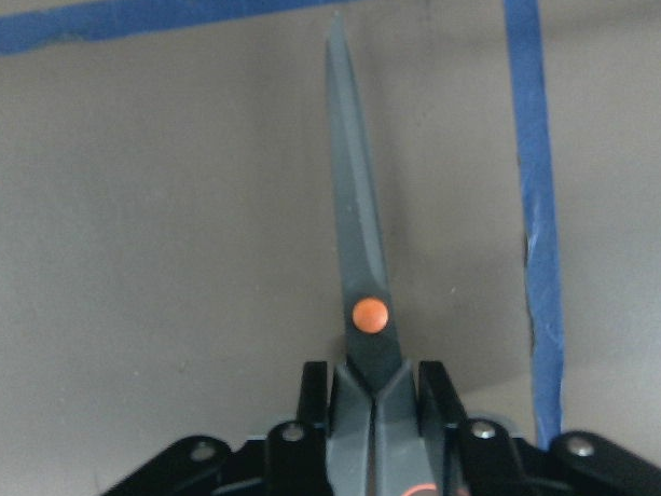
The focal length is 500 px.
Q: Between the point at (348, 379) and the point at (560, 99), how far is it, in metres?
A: Somewhere around 0.102 metres.
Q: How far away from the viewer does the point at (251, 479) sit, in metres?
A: Maybe 0.107 metres.
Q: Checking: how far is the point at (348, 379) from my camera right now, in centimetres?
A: It's 14.5 centimetres away.
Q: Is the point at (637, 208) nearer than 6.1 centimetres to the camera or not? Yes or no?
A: no
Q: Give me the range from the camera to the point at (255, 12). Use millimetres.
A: Maybe 138 millimetres.
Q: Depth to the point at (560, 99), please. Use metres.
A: 0.145 metres, roughly.
